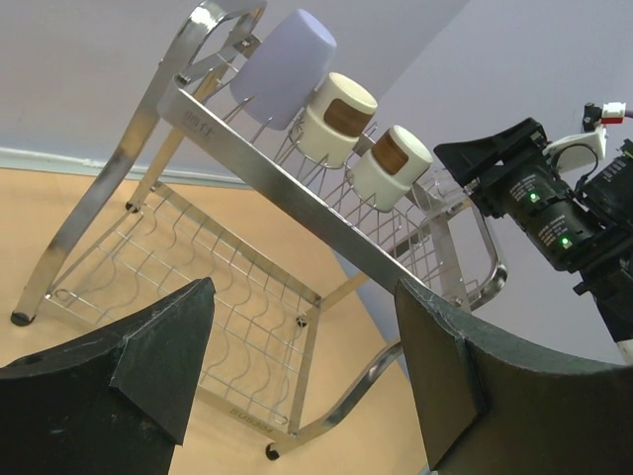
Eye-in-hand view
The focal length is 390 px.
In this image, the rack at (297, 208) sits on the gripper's left.
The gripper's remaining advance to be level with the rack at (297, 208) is 6.1 inches.
